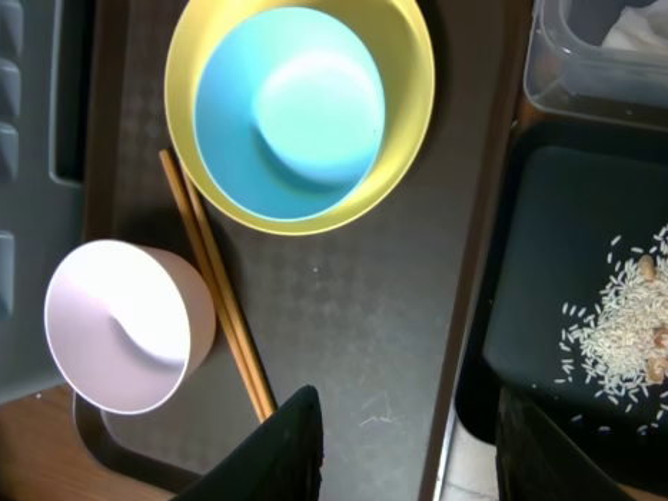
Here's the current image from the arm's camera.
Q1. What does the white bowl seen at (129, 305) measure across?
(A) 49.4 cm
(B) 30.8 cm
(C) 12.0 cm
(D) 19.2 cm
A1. (C) 12.0 cm

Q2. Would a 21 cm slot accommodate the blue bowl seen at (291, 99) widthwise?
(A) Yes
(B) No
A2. (A) Yes

